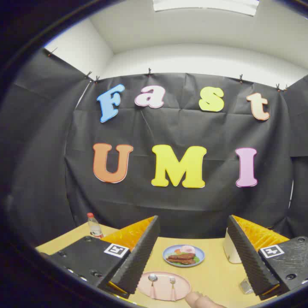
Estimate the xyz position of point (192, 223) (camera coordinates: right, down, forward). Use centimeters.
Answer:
(22.0, 53.8, 78.7)

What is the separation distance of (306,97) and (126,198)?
1.584 m

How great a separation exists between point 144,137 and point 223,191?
2.195 feet

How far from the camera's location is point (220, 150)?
0.823 m

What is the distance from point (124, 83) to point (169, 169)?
0.932 meters

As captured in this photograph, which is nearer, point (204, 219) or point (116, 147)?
point (204, 219)

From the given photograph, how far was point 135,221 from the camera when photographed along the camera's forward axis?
874 mm

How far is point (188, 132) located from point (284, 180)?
32.93 inches

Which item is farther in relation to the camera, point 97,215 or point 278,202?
point 97,215

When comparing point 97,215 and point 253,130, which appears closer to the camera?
point 253,130

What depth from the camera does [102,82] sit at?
3.677ft

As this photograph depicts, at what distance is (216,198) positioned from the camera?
78.0 cm

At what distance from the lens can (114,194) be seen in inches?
36.64

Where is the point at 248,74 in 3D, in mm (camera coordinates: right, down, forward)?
(760, -859, 820)

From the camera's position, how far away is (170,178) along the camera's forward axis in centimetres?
87.0

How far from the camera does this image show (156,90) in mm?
968

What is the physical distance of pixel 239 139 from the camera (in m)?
0.803

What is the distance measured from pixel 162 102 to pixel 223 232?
45.69 inches

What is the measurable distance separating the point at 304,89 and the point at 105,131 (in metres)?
1.596

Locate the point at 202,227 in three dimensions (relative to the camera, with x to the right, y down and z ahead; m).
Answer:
(0.290, 0.581, 0.765)

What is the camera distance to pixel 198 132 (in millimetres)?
865
